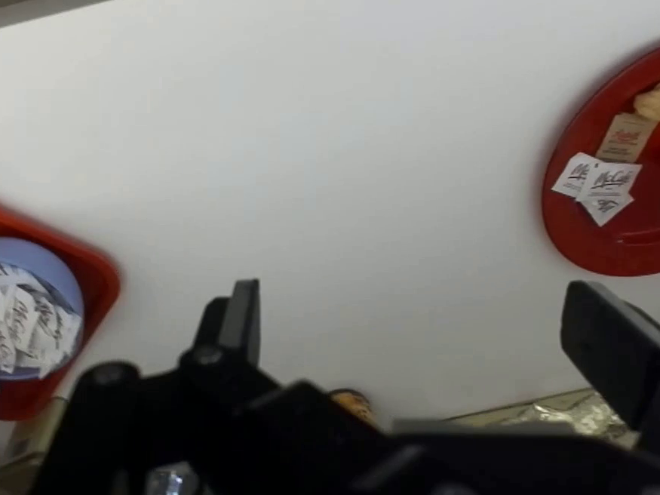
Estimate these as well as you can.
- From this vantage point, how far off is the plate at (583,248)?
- 60.2 centimetres
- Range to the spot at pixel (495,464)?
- 9.1 centimetres
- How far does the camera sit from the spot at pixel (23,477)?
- 62.3 centimetres
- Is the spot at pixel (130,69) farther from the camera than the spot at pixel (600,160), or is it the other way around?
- the spot at pixel (600,160)
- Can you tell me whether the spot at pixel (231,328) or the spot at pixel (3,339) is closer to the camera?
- the spot at pixel (231,328)
